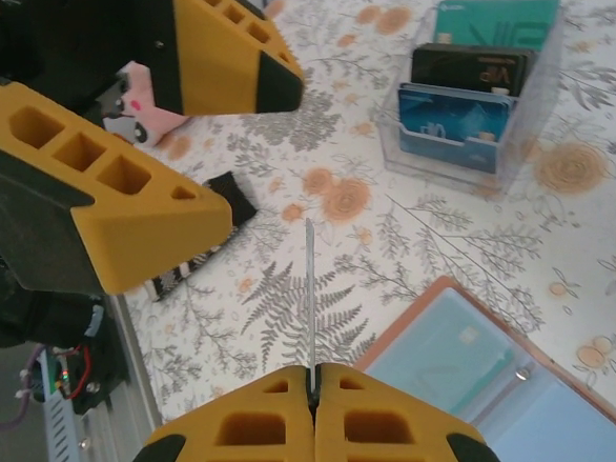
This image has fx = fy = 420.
> distance point x=549, y=147 and the teal card at pixel x=497, y=18
approximately 3.9 in
> Is the black card at pixel x=474, y=69 nearer to the point the photo was taken from than point x=272, y=213?
yes
> What is the distance between point x=272, y=213 and the black card at pixel x=474, y=69, measured point to point?
approximately 8.5 in
> The teal card at pixel x=497, y=18 and point x=131, y=394: which of them is farther from the lens?
point x=131, y=394
